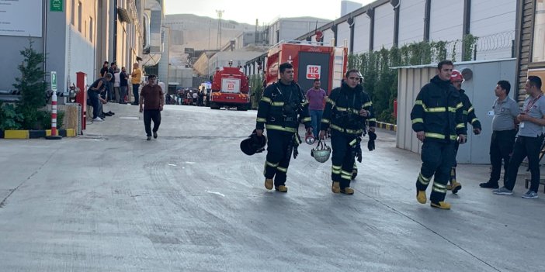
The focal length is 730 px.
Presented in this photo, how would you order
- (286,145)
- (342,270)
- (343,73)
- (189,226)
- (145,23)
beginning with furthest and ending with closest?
(145,23), (343,73), (286,145), (189,226), (342,270)

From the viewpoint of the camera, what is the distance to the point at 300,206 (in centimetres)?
964

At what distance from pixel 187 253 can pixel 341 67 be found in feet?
64.7

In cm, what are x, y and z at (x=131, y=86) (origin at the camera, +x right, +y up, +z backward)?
(-747, 263, -3856)

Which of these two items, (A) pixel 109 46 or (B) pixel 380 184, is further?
(A) pixel 109 46

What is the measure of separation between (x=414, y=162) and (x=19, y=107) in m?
9.51

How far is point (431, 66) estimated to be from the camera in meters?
16.8

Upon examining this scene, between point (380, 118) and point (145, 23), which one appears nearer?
point (380, 118)

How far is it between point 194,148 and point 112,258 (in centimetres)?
1018

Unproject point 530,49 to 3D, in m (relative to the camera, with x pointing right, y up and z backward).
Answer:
(5.36, 1.80, -15.10)

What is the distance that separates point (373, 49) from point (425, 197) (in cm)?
2965

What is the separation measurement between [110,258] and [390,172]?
8.31 metres

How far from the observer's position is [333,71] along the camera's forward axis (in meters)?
25.9

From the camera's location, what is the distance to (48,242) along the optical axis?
23.1ft

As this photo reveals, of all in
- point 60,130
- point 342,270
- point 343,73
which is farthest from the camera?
point 343,73

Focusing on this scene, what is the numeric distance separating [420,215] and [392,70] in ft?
65.4

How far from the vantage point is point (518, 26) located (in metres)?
15.7

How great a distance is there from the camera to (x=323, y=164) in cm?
1460

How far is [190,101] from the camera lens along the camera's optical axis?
64.4 metres

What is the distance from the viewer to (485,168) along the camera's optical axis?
15594 mm

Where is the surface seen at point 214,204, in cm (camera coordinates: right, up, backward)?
(-75, -89, -942)

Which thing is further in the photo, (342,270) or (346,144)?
(346,144)

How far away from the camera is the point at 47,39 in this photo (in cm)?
1902
